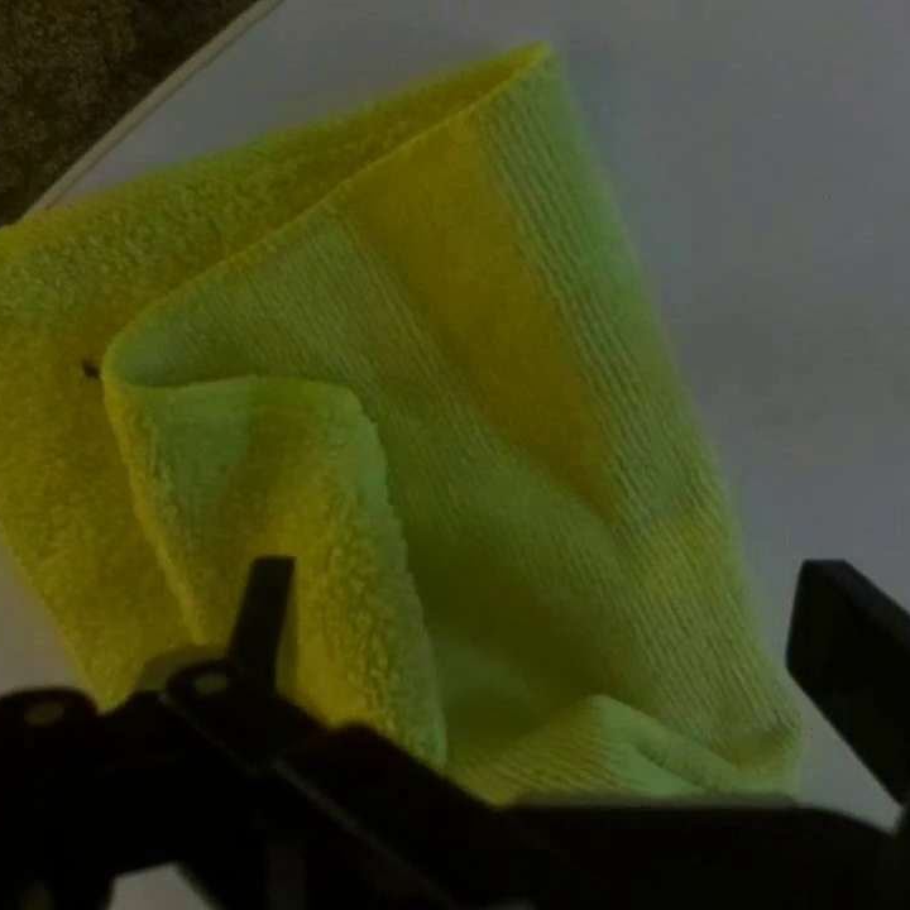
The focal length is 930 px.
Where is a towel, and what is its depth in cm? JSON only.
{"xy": [520, 381], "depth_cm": 18.9}
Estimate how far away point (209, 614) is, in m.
0.209
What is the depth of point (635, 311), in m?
0.180
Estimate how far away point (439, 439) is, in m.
0.198
